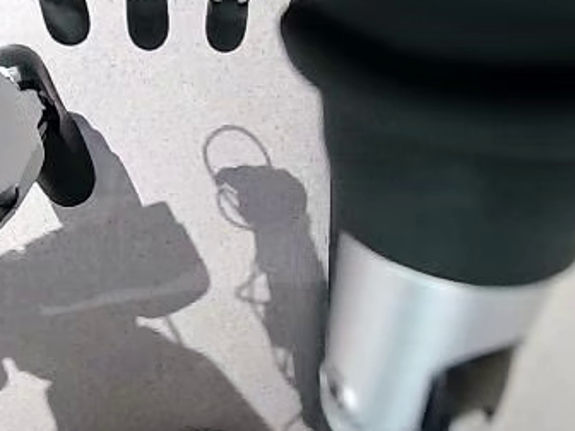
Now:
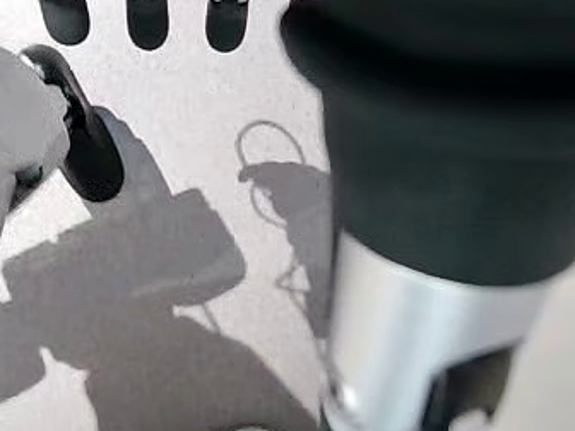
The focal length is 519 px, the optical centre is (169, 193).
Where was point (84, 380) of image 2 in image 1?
[45, 387]
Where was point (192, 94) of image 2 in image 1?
[166, 107]
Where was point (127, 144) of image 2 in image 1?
[100, 152]
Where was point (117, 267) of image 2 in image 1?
[83, 272]
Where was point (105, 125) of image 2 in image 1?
[79, 132]
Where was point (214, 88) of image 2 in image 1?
[187, 102]
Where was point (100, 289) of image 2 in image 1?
[65, 294]
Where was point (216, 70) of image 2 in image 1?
[190, 86]
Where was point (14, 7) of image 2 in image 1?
out of view
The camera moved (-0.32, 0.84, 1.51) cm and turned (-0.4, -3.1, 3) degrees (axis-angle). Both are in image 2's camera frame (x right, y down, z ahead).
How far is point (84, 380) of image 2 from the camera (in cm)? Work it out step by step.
Same point in image 1: (45, 387)
Lens distortion: small
With the camera's turn undone = (45, 387) rotated by (0.4, 3.1, -3) degrees = (85, 386)
Shift in y = 386 − 380 = 6 px, too small to triangulate
Estimated depth ≈ 68.8 cm
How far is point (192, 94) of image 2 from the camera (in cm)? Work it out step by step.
Same point in image 1: (166, 107)
Lens distortion: small
With the camera's turn undone = (166, 107) rotated by (0.4, 3.1, -3) degrees = (189, 103)
Shift in y = 103 − 94 = 9 px, too small to triangulate
Estimated depth ≈ 63.8 cm
